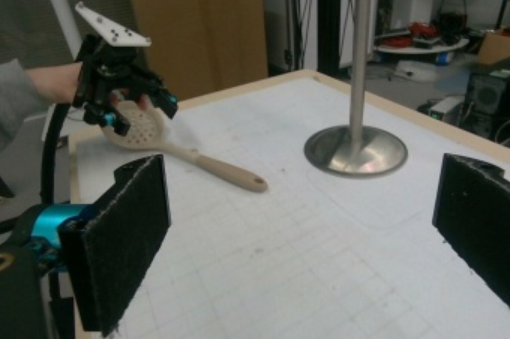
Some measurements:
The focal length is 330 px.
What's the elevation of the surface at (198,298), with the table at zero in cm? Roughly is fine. Its height is 0 centimetres.
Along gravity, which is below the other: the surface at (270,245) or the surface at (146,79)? It's the surface at (270,245).
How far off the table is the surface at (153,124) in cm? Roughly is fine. It's 5 centimetres up.
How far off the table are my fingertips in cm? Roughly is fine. The tips are 19 centimetres up.
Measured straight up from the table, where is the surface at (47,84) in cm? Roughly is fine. It's 14 centimetres up.
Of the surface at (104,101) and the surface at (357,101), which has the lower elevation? It's the surface at (357,101).
